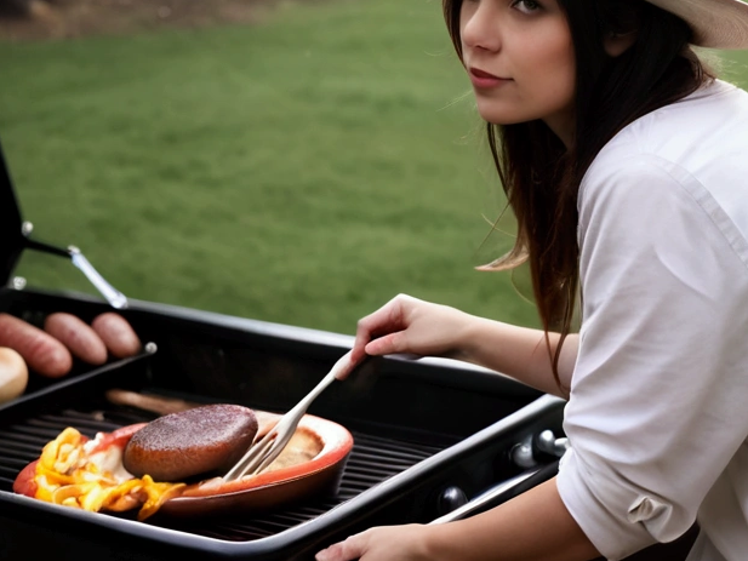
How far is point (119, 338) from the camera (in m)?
2.660
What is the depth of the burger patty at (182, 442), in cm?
212.9
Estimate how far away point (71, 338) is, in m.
2.650
